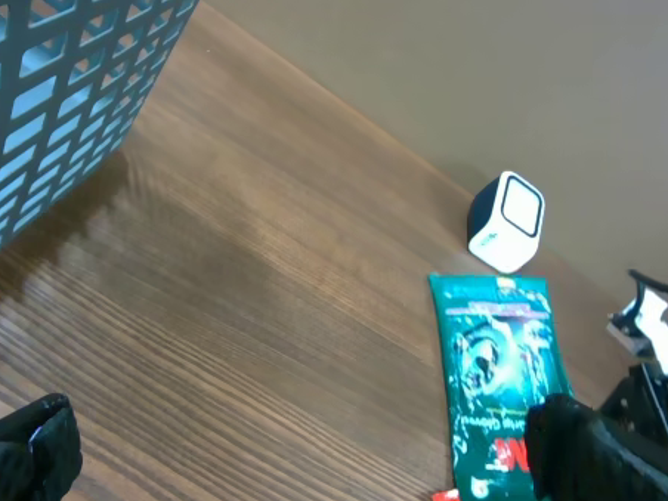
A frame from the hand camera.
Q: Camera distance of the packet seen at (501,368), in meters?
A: It's 0.543 m away.
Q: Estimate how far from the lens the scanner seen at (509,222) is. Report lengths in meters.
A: Maybe 0.675 m.
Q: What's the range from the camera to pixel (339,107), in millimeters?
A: It's roughly 731 mm from the lens.
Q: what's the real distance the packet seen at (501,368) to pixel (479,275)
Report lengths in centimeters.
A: It's about 13.9 cm.
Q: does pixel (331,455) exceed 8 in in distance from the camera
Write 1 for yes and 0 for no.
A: 1
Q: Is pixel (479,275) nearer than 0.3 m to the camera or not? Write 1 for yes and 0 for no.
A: 0
